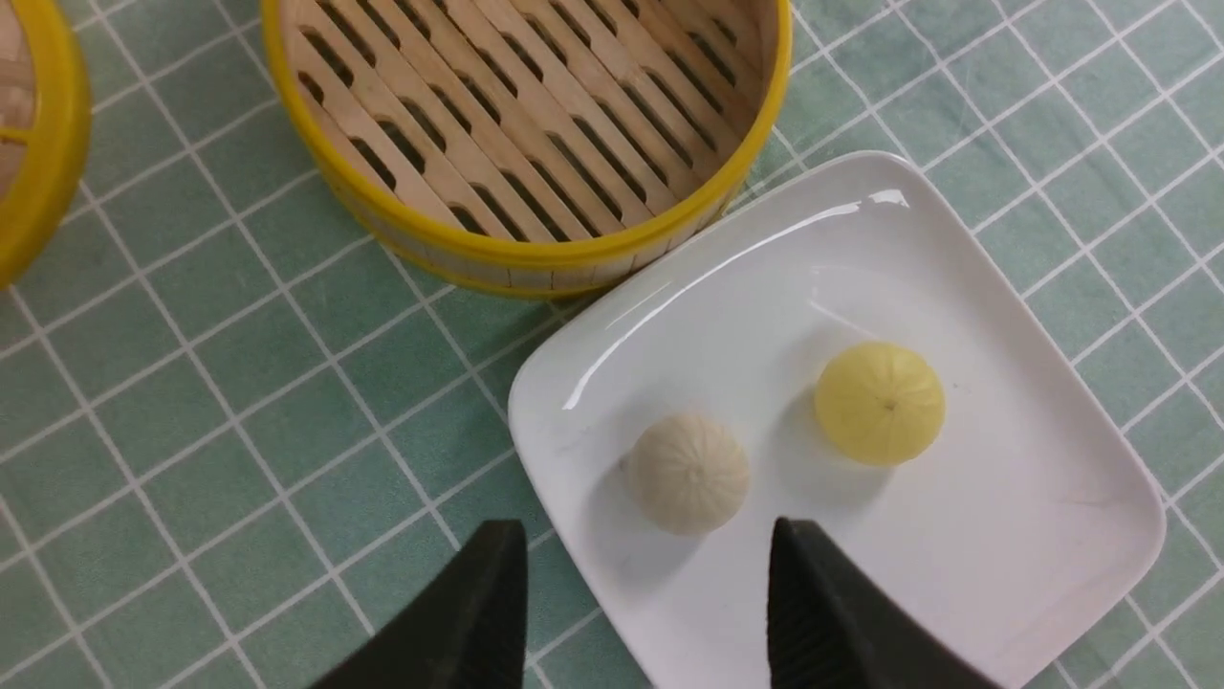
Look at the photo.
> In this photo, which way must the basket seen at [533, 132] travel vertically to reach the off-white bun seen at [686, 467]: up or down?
Down
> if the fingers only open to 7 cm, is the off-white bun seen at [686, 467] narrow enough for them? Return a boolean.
True
